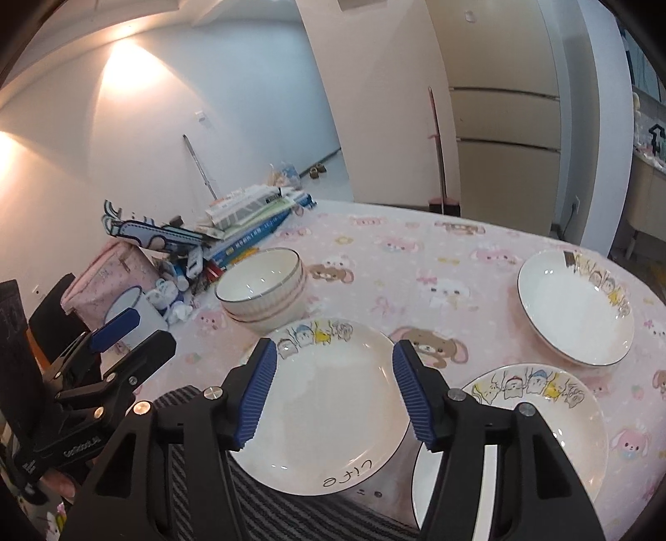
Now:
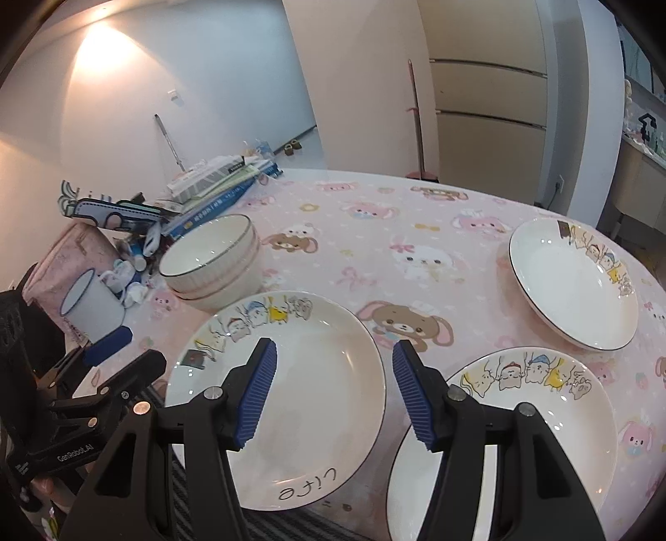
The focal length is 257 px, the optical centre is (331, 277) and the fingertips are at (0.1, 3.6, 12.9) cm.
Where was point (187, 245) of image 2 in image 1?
[239, 273]
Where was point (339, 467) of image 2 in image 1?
[374, 460]
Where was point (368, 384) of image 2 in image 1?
[399, 393]
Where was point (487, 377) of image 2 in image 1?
[494, 388]
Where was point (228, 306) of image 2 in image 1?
[278, 329]
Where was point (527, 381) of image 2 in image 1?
[528, 392]
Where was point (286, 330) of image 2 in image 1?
[329, 349]
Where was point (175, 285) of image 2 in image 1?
[233, 309]
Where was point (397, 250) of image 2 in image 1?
[422, 282]
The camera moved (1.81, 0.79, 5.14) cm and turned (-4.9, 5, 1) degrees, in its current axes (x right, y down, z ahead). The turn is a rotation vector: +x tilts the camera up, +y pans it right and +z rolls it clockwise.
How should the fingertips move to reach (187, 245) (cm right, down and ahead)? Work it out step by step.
Match in image 1: (239, 273)
Lens distortion: too large to triangulate
Depth by eye ≈ 28.0 cm
Right of the camera ≈ -17.9 cm
Down from the camera ≈ -4.0 cm
Offset = (right, down, depth) - fingertips = (-17.9, -4.0, 28.0) - (0.1, 3.6, 12.9) = (-18.0, -7.6, 15.1) cm
Between the fingers? no
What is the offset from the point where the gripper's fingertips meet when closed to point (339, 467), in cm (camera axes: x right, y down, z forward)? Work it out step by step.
Match in image 1: (374, 460)
Lens distortion: large, but it mostly cancels out here
Without the rotation = (374, 460) rotated by (4.9, -5, -1) degrees = (352, 426)
Shift in y = 426 - 467 = -41 px
Pixels from centre = 426 - 277 = 149 px
Depth = (focal length · move down - pixels from centre · move ahead) / shift = (257 · 0.79 - 149 · 5.14) / (-41) = (203.03 - 765.86) / (-41) = -562.83 / (-41) = 13.7 cm
Right of the camera ≈ 0.6 cm
Down from the camera ≈ 12.8 cm
Offset = (right, down, depth) - fingertips = (0.6, 12.8, 13.7) - (0.1, 3.6, 12.9) = (0.5, 9.2, 0.8) cm
Between the fingers? no
